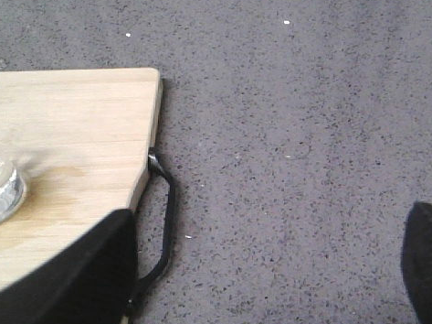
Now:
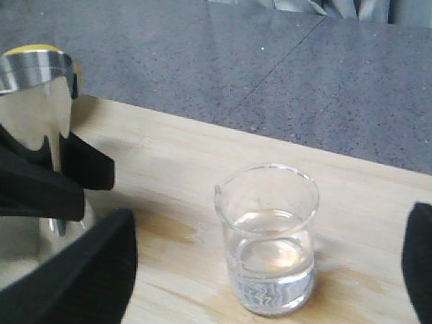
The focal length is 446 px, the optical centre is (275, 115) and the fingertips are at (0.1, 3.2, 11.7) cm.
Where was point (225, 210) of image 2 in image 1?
out of view
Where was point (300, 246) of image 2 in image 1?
[0, 164]
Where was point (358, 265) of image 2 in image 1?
[63, 161]
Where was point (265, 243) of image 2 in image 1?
out of view
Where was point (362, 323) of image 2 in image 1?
[68, 202]
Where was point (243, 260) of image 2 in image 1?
out of view
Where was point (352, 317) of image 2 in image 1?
[60, 201]
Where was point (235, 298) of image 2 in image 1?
out of view
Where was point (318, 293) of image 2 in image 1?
[31, 194]
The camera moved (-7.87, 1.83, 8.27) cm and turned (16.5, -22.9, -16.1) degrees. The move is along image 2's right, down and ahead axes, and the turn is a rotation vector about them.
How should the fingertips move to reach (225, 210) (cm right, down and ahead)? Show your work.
Match in image 1: out of view, so can't triangulate
Estimated depth ≈ 21.8 cm
Right of the camera = (x − centre x) × depth ÷ focal length = (225 − 275) × 21.8 ÷ 446 = -2.4 cm
Down from the camera = (y − centre y) × depth ÷ focal length = (210 − 115) × 21.8 ÷ 446 = 4.6 cm
From the fingertips = (right, down, depth) − fingertips = (-2.4, 4.6, 21.8) − (0.1, 3.2, 11.7) = (-2.5, 1.4, 10.1) cm
Would closing now pinch that exact spot? no
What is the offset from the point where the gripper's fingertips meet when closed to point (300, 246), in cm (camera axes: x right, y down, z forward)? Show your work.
Match in image 1: (0, 164)
Lens distortion: small
Corrected for the turn = (0, 164) rotated by (-16.5, 22.9, 16.1) degrees = (179, 235)
Parallax in x = 179 − 300 = -121 px
Pixels from centre = 179 − 275 = -96 px
Depth = (focal length × move right − pixels from centre × move ahead) ÷ parallax = (446 × (-7.87) − (-96) × 8.27) ÷ (-121) = (-3510.02 − (-793.92)) ÷ (-121) = -2716.1 ÷ (-121) = 22.4 cm
Right of the camera = (x − centre x) × depth ÷ focal length = (300 − 275) × 22.4 ÷ 446 = 1.3 cm
Down from the camera = (y − centre y) × depth ÷ focal length = (246 − 115) × 22.4 ÷ 446 = 6.6 cm
From the fingertips = (right, down, depth) − fingertips = (1.3, 6.6, 22.4) − (0.1, 3.2, 11.7) = (1.2, 3.4, 10.7) cm
Would closing now pinch that exact spot? no
